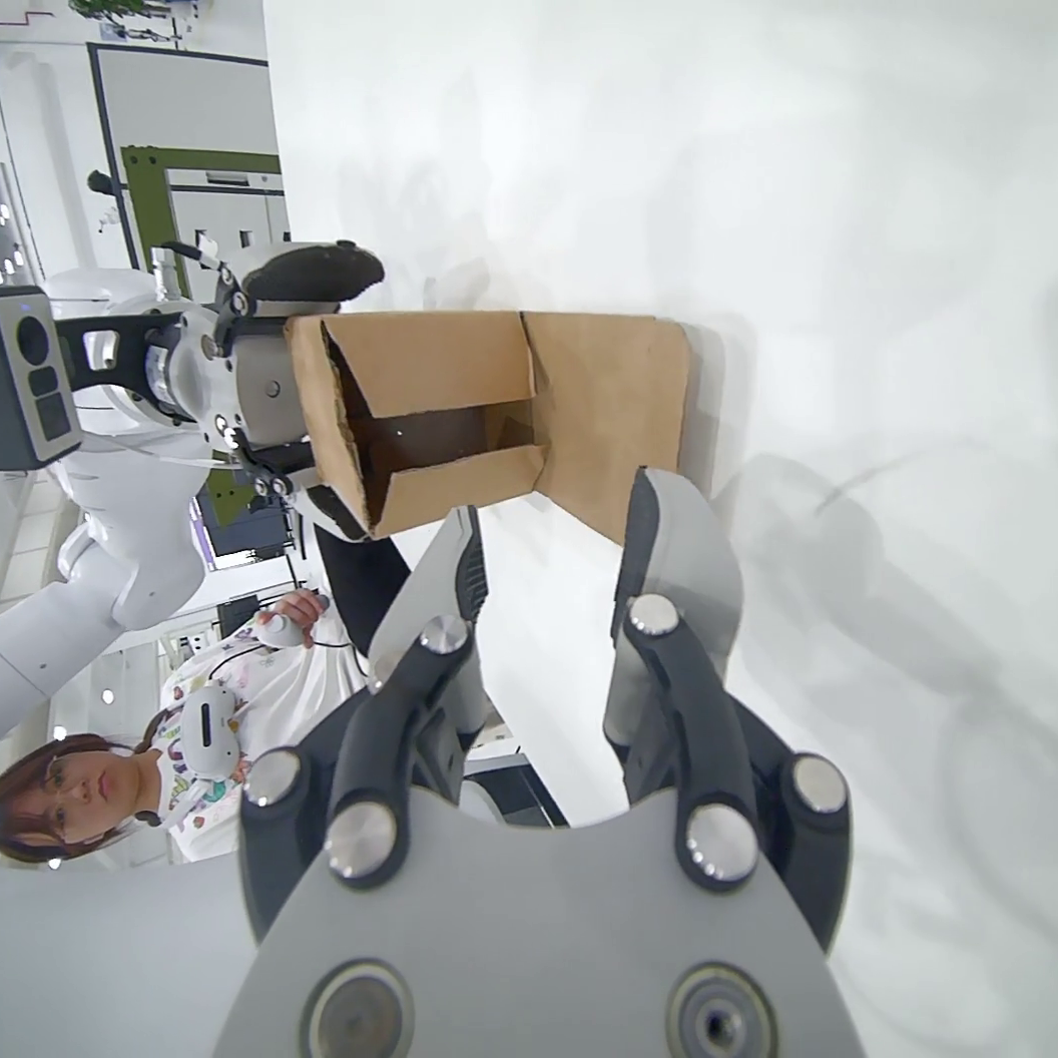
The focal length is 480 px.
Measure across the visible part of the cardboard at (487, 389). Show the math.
True size ≈ 7.5 cm
Edges: (485, 505), (489, 312)
Size in pixels = √((489 − 485)² + (505 − 312)²) = 193 px
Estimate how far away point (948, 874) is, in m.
0.106
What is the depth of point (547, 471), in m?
0.203
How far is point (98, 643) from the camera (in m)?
0.438
